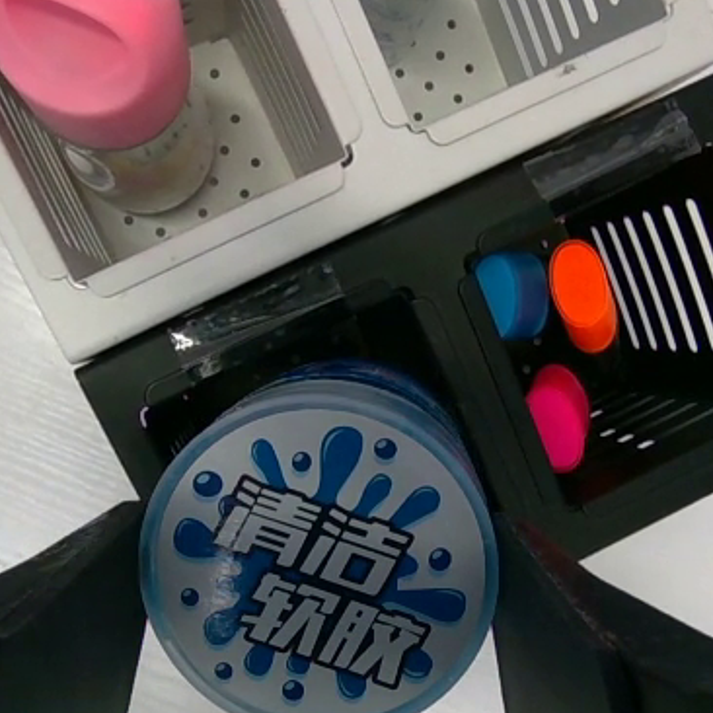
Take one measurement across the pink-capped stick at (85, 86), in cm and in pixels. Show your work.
Actual size ≈ 3.7 cm
Opposite edges: (23, 102), (189, 60)
Apparent size = √((189 - 23)² + (102 - 60)²) = 171 px
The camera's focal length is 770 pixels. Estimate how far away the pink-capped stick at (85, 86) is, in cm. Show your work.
Depth = focal length × actual size / apparent size = 770 × 3.7 / 171 = 16.7 cm
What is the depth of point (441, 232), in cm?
19.6
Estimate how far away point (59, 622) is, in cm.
10.0
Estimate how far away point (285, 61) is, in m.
0.209
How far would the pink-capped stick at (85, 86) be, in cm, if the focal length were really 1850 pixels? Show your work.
Depth = focal length × actual size / apparent size = 1850 × 3.7 / 171 = 40.0 cm
